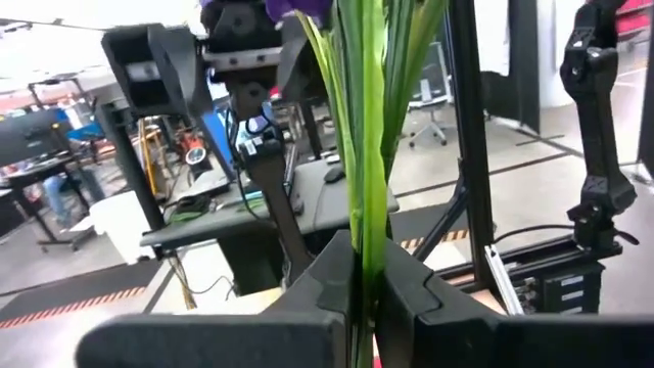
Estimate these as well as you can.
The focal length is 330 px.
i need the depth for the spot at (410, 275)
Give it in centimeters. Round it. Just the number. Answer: 7
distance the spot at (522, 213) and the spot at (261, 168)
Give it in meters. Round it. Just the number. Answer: 2.18
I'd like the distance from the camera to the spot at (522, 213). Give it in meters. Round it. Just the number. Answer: 2.21
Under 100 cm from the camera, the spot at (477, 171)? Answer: yes
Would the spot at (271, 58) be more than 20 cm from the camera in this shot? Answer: yes
